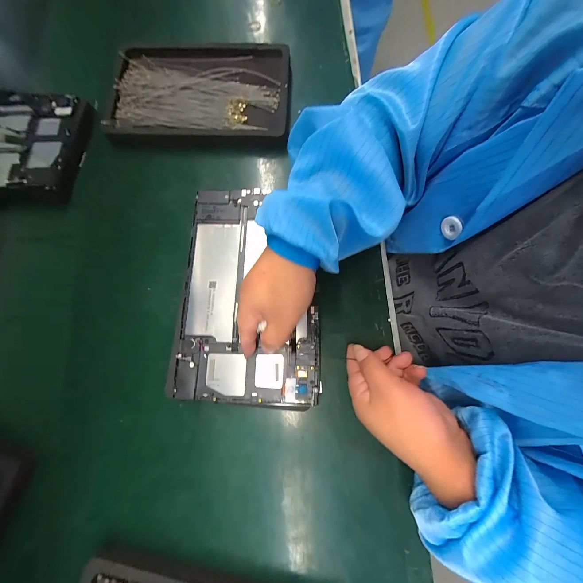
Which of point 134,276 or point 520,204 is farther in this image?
point 134,276

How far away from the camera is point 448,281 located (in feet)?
0.84

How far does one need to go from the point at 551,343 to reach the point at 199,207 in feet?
1.12

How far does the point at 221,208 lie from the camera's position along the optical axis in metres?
0.30

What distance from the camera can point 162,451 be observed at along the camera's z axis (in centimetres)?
27.4

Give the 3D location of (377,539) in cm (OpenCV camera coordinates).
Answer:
(8.4, 24.2, 24.7)

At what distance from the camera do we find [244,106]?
1.169 ft

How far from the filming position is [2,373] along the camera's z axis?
30.5 cm

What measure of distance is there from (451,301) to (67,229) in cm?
48.4

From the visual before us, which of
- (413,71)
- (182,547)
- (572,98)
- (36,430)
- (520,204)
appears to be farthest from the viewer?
(36,430)

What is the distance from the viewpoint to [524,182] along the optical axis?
15.5 cm

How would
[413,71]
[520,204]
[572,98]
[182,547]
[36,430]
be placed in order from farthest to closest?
[36,430] → [182,547] → [413,71] → [520,204] → [572,98]

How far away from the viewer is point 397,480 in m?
0.25

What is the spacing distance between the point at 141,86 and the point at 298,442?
522 mm

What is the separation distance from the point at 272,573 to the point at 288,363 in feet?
0.66

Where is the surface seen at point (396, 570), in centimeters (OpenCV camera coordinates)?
(10.2, 26.9, 24.4)

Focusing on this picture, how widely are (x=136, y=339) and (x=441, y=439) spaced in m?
0.33

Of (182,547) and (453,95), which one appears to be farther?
(182,547)

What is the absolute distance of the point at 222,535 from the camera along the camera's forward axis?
0.25 metres

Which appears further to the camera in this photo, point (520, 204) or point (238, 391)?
point (238, 391)

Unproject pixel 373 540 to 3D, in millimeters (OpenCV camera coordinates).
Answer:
(80, 243, 247)

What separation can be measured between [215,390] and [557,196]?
30.8 cm

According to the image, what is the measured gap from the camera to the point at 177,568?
0.24m
